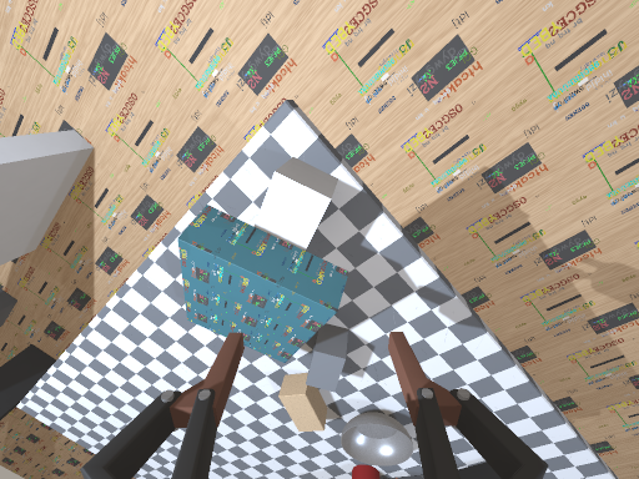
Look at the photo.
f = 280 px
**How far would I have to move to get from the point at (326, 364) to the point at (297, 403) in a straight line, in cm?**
11

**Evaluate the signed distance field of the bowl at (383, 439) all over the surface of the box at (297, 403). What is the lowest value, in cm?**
3

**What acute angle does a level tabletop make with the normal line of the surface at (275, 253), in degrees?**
23

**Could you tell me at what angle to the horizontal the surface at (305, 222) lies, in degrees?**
0

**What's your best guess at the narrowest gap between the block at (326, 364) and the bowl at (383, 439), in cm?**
9

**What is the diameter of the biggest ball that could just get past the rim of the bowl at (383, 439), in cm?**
10

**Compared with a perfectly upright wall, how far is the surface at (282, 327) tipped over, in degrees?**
67

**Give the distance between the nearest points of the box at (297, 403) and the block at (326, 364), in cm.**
4

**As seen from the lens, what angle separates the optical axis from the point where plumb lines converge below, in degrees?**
28

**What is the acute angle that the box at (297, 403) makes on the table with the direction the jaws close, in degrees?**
70

